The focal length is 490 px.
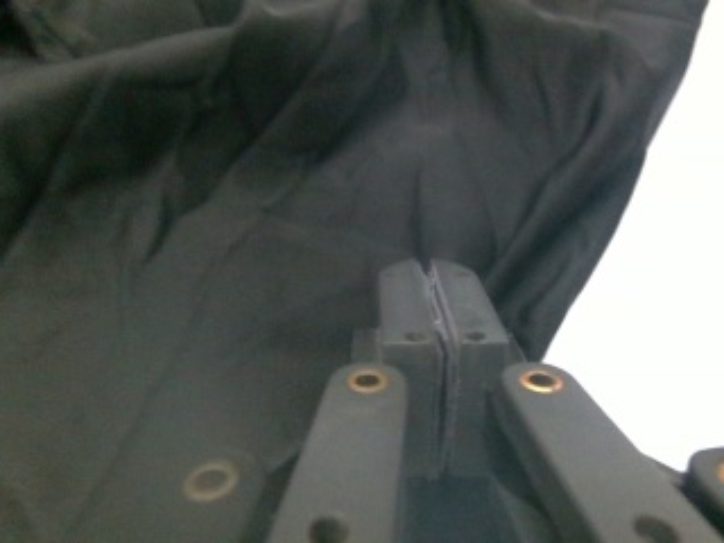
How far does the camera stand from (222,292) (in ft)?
0.445

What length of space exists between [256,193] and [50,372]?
7.3 centimetres

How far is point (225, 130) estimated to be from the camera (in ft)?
0.519

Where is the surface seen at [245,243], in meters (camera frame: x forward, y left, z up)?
(0.143, 0.033, 0.008)

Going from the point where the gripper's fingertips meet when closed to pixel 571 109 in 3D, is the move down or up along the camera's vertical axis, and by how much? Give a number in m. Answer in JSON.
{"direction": "up", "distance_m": 0.055}

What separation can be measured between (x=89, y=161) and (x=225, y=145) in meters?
0.041

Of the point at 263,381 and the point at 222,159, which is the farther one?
the point at 222,159

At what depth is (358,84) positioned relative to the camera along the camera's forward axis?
15.7 cm

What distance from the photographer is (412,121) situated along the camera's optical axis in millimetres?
156

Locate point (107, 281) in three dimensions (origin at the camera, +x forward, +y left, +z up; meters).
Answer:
(0.141, 0.072, -0.003)

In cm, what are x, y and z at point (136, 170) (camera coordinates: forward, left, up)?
(15.5, 7.0, 3.1)

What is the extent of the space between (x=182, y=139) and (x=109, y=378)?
0.076 metres

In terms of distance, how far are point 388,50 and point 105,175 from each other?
9.8 cm

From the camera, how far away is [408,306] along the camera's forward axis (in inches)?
3.46

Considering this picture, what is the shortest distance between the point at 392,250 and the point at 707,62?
0.136m

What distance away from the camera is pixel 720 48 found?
0.560 feet

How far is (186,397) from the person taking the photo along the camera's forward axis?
12.4 centimetres

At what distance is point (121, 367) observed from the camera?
0.127 meters

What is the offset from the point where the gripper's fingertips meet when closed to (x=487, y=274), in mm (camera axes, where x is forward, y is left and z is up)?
(17, -20, 5)

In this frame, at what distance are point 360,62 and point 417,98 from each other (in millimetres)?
21

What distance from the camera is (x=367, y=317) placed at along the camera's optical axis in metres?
0.131

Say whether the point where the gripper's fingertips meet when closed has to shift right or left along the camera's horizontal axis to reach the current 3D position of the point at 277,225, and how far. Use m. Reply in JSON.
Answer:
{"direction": "left", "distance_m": 0.038}

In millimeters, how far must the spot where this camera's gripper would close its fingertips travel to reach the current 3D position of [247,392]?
50
